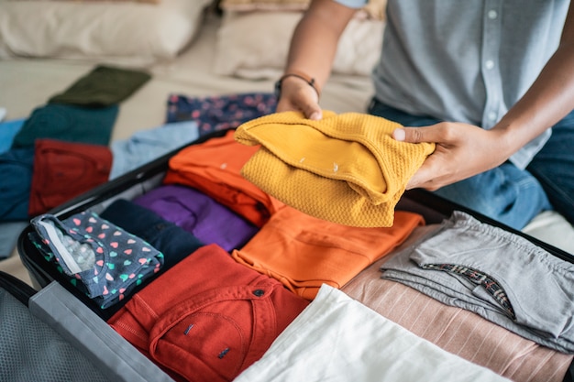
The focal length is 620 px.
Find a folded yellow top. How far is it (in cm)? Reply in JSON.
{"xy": [332, 164], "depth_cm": 87.6}
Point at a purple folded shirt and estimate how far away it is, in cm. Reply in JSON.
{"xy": [199, 215], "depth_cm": 108.4}
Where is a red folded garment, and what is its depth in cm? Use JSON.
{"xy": [65, 171], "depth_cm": 127.4}
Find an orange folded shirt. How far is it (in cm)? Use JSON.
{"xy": [319, 248], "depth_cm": 97.4}
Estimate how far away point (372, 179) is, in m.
0.834
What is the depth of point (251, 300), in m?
0.882
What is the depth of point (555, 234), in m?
1.034
